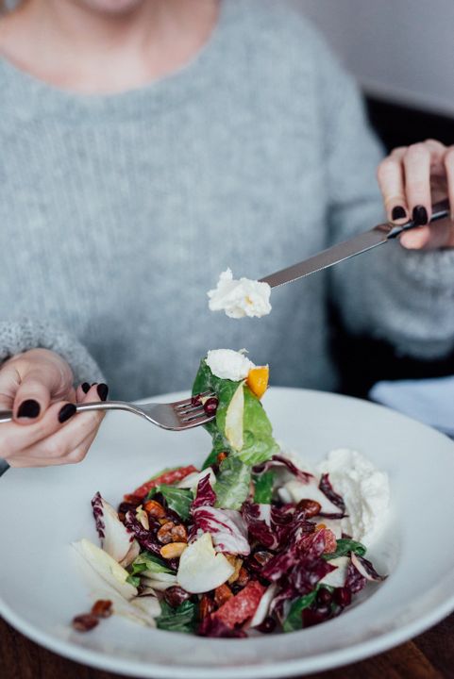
The white ricotta cheese at <359, 492> — depth (centimeters)? Round it. Digits only.
66

What's the range from the camera to the silver knife at <349, 248> (centimeters)? Round it. Digits only.
68

Which one is more distant from the lens: the spot at pixel <404, 192> or the salad at <229, 528>?
spot at pixel <404, 192>

Distance, the white ricotta cheese at <359, 492> to the salad at <229, 528> (centimeters)? Round it. Digits only.
9

Depth reading at the green lettuce leaf at <250, 421> (centimeters)? Round it. Digits only.
62

What distance separates the spot at pixel <123, 495> from the camera (centimeters)? Round it. Digits only.
68

What's the camera depth reading for the spot at pixel <52, 96> (centimeters)? Round it. Digits only.
89

Report the depth value at the spot at pixel <120, 477>. (Unit: centimeters) Round it. Digits only.
69

